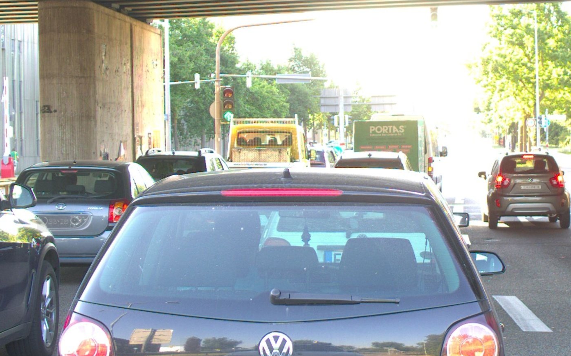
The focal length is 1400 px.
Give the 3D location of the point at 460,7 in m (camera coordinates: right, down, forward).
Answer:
(4.52, -4.39, 36.08)

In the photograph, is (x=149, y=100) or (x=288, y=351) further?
(x=149, y=100)

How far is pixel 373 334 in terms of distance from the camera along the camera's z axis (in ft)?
14.5

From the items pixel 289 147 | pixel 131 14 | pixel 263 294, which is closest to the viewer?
pixel 263 294

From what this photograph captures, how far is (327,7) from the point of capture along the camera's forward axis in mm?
36116

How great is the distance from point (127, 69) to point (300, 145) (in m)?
5.59

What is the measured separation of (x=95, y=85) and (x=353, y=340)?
86.9ft

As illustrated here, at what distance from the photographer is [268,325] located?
439cm

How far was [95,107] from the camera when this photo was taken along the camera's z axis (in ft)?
100.0

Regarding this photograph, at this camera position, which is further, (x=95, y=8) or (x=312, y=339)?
(x=95, y=8)

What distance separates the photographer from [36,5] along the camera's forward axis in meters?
34.5

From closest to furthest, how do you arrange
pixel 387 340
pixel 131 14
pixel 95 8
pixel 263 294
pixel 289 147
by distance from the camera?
pixel 387 340
pixel 263 294
pixel 95 8
pixel 131 14
pixel 289 147

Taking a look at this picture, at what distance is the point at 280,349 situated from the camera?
4.39m

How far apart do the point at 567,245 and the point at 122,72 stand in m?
12.7

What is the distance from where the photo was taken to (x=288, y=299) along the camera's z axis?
14.6 feet

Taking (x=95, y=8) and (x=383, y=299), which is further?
(x=95, y=8)

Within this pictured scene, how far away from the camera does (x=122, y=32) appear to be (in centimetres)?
3236

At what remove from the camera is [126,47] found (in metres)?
32.7

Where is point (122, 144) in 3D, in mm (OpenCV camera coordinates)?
(-3718, -765, 32093)

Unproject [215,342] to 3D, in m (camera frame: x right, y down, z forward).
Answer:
(-0.22, 0.51, 4.40)

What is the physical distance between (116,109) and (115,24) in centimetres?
193

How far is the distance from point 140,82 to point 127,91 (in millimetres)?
1526

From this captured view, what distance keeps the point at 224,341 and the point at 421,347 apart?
62cm
